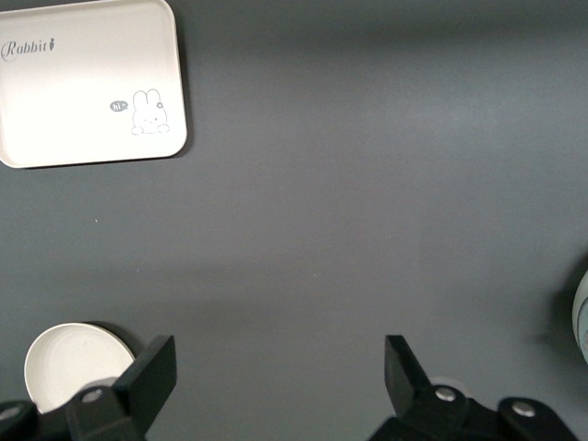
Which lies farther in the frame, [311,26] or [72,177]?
[72,177]

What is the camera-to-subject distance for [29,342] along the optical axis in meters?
0.607

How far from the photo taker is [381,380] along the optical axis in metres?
0.556

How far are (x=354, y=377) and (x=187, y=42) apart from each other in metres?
0.562

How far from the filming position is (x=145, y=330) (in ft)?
1.910

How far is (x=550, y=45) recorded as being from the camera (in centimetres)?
46.3

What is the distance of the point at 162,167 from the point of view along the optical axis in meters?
0.538

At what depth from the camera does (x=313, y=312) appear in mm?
550

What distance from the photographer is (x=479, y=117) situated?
48.4cm

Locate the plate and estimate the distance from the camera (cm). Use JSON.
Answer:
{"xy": [68, 363], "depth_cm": 60.0}

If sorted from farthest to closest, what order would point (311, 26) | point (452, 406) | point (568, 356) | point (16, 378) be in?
point (16, 378), point (568, 356), point (311, 26), point (452, 406)

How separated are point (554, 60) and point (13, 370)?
38.09 inches

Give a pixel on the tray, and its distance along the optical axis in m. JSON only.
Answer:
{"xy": [92, 82], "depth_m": 0.529}

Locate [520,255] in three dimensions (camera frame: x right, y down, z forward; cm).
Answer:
(32.6, 5.0, 50.7)

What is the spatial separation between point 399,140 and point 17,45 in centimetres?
57.9

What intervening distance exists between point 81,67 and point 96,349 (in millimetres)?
445

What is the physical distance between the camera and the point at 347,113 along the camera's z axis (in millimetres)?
500

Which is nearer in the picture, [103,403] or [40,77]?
[103,403]

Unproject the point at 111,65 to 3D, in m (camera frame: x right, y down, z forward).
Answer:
(-0.268, -0.228, 0.522)
